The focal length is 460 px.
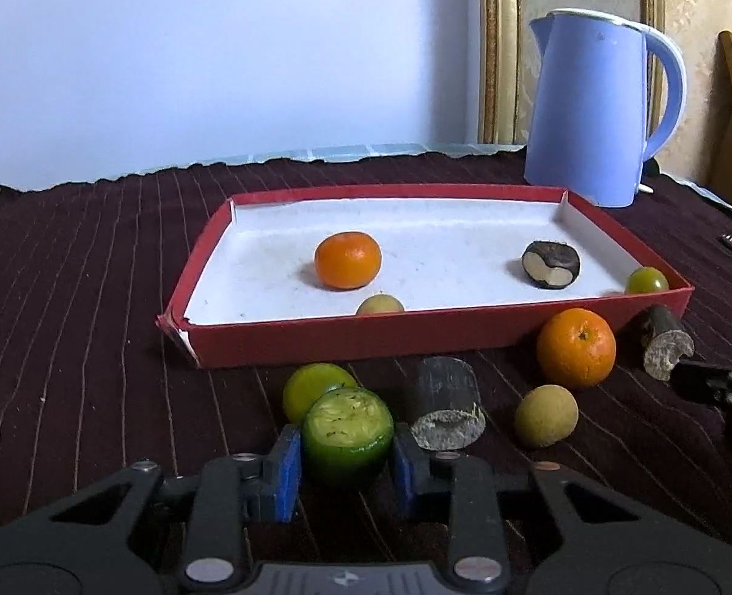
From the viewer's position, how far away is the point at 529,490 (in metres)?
0.089

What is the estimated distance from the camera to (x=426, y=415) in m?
0.176

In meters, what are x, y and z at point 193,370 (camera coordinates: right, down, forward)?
(-0.094, 0.039, 0.235)

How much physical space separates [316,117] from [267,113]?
0.332 ft

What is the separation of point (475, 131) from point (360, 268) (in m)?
0.670

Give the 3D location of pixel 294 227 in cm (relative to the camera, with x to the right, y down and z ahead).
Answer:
(-6.1, -6.0, 38.7)

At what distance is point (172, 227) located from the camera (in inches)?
16.25

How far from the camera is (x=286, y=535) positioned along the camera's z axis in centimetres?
15.3

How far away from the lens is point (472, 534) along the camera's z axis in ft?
0.225

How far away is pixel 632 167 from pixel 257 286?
463 mm

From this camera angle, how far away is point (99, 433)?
0.625 ft

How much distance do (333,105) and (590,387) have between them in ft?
2.661

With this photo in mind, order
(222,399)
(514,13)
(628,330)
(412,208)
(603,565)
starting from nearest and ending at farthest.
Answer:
(603,565)
(222,399)
(628,330)
(412,208)
(514,13)

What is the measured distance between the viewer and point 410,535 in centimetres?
15.4

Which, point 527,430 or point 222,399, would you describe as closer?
point 527,430

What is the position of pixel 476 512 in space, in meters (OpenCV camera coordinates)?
(0.021, 0.039, 0.076)

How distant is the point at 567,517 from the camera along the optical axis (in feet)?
0.227

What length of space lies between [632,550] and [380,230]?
0.348m

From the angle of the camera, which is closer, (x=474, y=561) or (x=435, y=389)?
(x=474, y=561)

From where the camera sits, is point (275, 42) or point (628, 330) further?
point (275, 42)

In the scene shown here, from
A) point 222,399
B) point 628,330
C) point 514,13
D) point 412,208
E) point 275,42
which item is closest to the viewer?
point 222,399

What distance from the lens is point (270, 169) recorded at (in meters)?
0.576

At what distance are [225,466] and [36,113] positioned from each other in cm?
111.2
